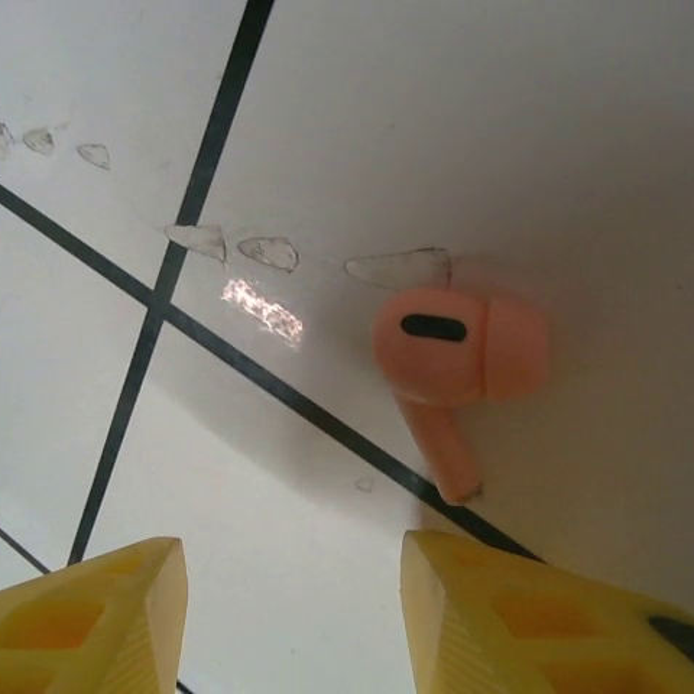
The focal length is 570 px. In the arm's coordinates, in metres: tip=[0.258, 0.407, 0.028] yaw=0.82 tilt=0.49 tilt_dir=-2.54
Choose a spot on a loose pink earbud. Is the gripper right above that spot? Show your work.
Loose pink earbud: at (460, 354)
Where the gripper would land: (325, 516)
Offset right in the picture ≈ 0.023 m
Offset up in the picture ≈ 0.038 m
Picture right, in the arm's axes = (cos(yaw), sin(yaw)) = (cos(0.82), sin(0.82)) = (0.682, 0.731)
Picture up, in the arm's axes = (-sin(yaw), cos(yaw)) = (-0.731, 0.682)
Move = offset right * picture right + offset up * picture up = 0.023 * (0.682, 0.731) + 0.038 * (-0.731, 0.682) = (-0.012, 0.043) m
Target = tip + move = (0.258, 0.407) + (-0.012, 0.043) = (0.246, 0.450) m
Distance to move = sqrt((-0.012)^2 + 0.043^2) = 0.045 m
Lined up (within 0.02 m)? 0.045 >= 0.02, so no
